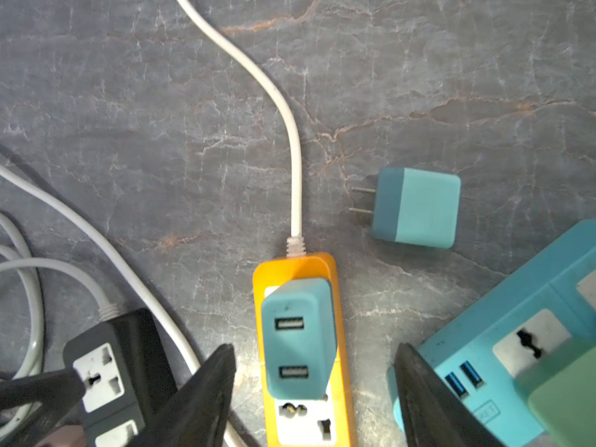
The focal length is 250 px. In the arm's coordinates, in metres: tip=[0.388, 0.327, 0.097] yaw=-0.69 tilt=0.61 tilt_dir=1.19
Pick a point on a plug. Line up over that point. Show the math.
Plug: pixel (299, 340)
Going straight down, the gripper lands at: (314, 351)
Offset right in the picture: about -0.006 m
Offset up in the picture: about 0.004 m
Picture right, in the arm's axes = (cos(yaw), sin(yaw)) = (cos(-0.69), sin(-0.69)) = (0.771, -0.637)
Picture up, in the arm's axes = (-sin(yaw), cos(yaw)) = (0.637, 0.771)
Move = offset right * picture right + offset up * picture up = -0.006 * (0.771, -0.637) + 0.004 * (0.637, 0.771) = (-0.002, 0.007) m
Goal = tip + move = (0.388, 0.327) + (-0.002, 0.007) = (0.386, 0.334) m
Length of the move = sqrt((-0.002)^2 + 0.007^2) = 0.007 m
Lined up to begin with (within 0.02 m)? 0.007 < 0.02, so yes
